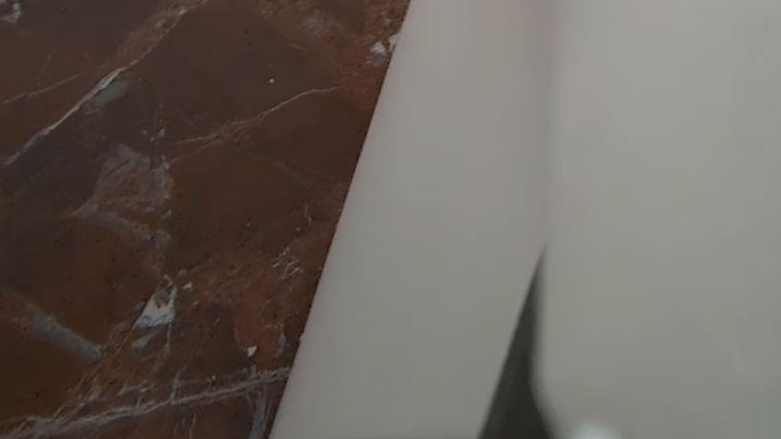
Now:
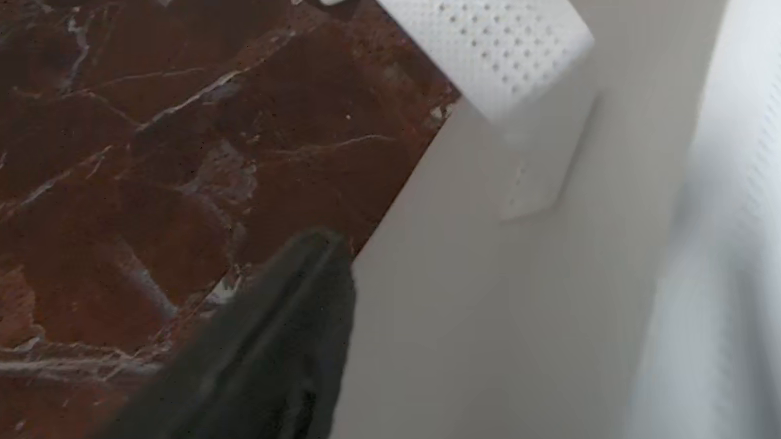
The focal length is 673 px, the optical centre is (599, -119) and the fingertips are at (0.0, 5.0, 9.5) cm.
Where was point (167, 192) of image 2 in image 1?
[59, 222]
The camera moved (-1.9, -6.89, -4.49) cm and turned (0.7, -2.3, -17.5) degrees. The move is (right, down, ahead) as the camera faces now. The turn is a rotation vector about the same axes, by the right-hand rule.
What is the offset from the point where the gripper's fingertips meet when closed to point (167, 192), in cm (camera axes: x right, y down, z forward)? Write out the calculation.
In image 1: (59, 222)
Lens distortion: small
With the camera's turn undone = (59, 222) rotated by (-0.7, 2.3, 17.5) degrees = (24, 51)
Shift in x = 24 − 167 = -143 px
Pixels from centre = 24 − 599 = -575 px
Depth = (focal length × move right − pixels from centre × move ahead) ÷ shift = (673 × (-1.9) − (-575) × (-4.49)) ÷ (-143) = (-1278.7 − 2581.75) ÷ (-143) = -3860.45 ÷ (-143) = 27.0 cm
Right of the camera ≈ -17.4 cm
Down from the camera ≈ 11.7 cm
From the fingertips = (right, down, depth) − fingertips = (-17.4, 11.7, 27.0) − (0.0, 5.0, 9.5) = (-17.4, 6.7, 17.5) cm
Between the fingers? no
